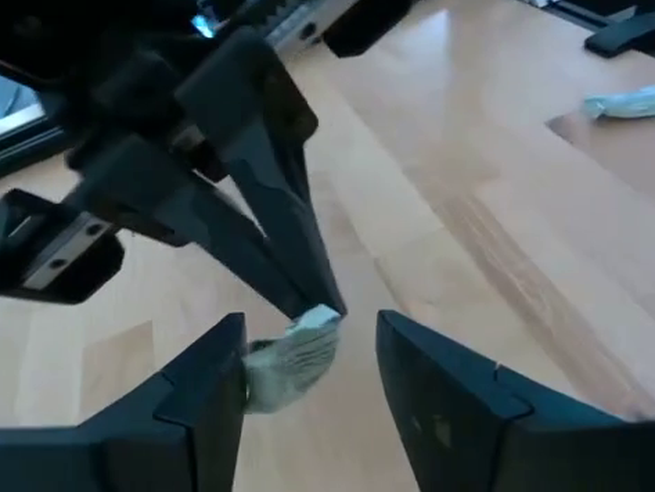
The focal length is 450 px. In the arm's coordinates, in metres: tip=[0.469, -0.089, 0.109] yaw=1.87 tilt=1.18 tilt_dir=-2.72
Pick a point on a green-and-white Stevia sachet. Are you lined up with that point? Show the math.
Green-and-white Stevia sachet: pixel (290, 361)
Where the gripper would land if it went straight down: (308, 325)
Gap right in the image ≈ -0.004 m
Gap up in the image ≈ -0.010 m
Image right, in the arm's axes = (cos(yaw), sin(yaw)) = (cos(1.87), sin(1.87)) = (-0.295, 0.956)
Image up, in the arm's axes = (-sin(yaw), cos(yaw)) = (-0.956, -0.295)
Move = gap right · image right + gap up · image up = -0.004 · (-0.295, 0.956) + (-0.010) · (-0.956, -0.295) = (0.011, -0.001) m
Goal = tip + move = (0.469, -0.089) + (0.011, -0.001) = (0.480, -0.090) m
Length of the move = √(0.011² + (-0.001)²) = 0.011 m
Lined up (within 0.02 m)? 0.011 < 0.02, so yes
